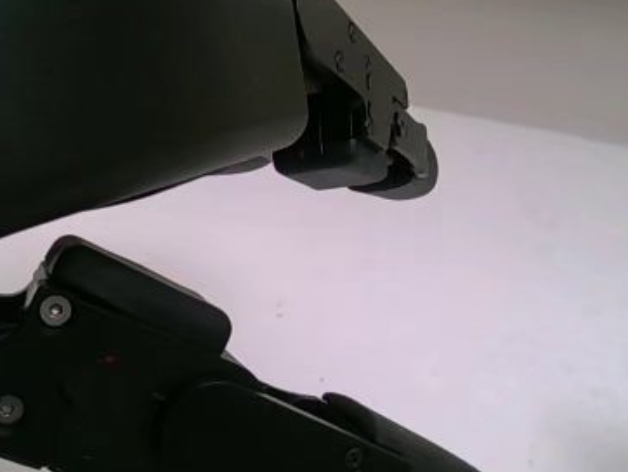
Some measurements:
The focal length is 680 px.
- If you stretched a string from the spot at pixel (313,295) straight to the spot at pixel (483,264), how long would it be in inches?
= 4.6
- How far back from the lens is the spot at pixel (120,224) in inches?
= 15.2
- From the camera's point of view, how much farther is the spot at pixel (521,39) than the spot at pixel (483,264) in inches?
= 6.4
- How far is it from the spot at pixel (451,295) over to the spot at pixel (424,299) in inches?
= 0.7
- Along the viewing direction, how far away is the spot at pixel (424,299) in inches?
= 14.9
